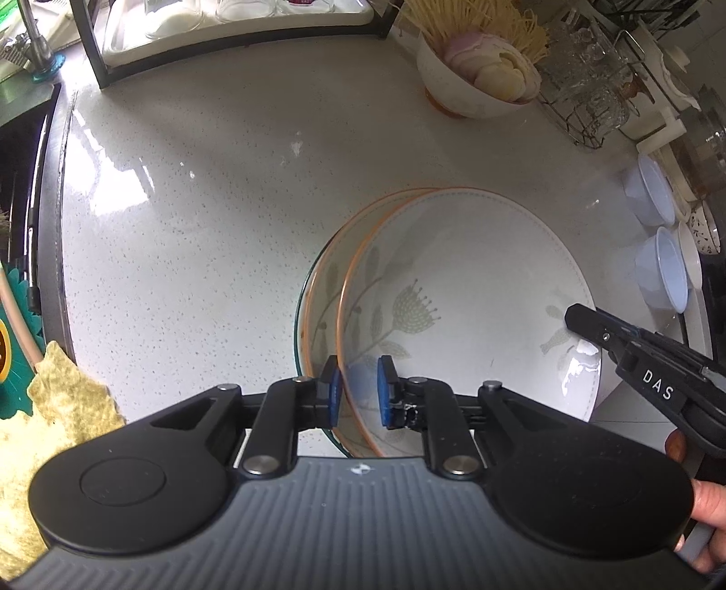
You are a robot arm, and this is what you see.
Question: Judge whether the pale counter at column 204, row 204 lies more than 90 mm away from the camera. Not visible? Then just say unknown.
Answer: Yes

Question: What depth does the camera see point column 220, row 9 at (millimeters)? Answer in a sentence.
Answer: The camera sees point column 220, row 9 at a depth of 233 mm.

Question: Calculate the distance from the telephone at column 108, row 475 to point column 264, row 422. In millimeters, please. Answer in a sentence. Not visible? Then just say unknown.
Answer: unknown

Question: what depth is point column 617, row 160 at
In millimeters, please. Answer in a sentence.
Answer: The distance from the camera to point column 617, row 160 is 406 mm.

